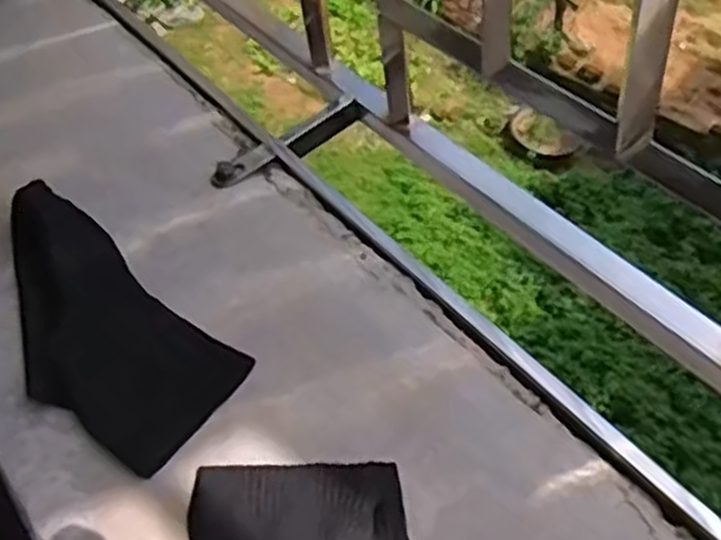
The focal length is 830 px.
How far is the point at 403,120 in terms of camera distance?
0.64m

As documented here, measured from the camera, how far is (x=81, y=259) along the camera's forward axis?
58.0 cm

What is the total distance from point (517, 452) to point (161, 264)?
0.903 feet

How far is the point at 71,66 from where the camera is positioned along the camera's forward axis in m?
0.75

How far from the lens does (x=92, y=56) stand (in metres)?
0.76

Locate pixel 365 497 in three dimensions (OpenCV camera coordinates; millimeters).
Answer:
(2, 119, 433)

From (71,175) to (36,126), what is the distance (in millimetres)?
63

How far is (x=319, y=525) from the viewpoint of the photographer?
42.0 centimetres

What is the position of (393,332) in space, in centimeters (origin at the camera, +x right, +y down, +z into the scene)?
(2.0, 3.9, 51.6)

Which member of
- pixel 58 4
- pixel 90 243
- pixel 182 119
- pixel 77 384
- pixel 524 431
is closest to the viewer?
pixel 524 431

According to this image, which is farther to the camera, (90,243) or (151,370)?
(90,243)

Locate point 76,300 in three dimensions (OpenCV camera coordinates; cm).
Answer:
(-19.5, 2.1, 56.3)

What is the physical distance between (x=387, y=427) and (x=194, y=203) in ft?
0.81

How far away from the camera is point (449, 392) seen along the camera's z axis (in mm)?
487

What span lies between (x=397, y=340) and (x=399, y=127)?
0.20 m

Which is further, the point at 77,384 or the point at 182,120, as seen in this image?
the point at 182,120

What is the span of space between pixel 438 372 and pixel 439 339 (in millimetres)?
26

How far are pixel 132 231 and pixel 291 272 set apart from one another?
131 mm

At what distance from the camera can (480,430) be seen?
468 mm

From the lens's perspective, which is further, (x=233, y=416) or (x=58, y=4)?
(x=58, y=4)

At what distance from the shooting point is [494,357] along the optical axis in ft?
1.66

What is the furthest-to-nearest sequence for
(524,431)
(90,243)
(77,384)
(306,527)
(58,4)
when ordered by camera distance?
(58,4) > (90,243) > (77,384) > (524,431) > (306,527)

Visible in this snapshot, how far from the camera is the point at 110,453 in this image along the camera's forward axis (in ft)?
1.59
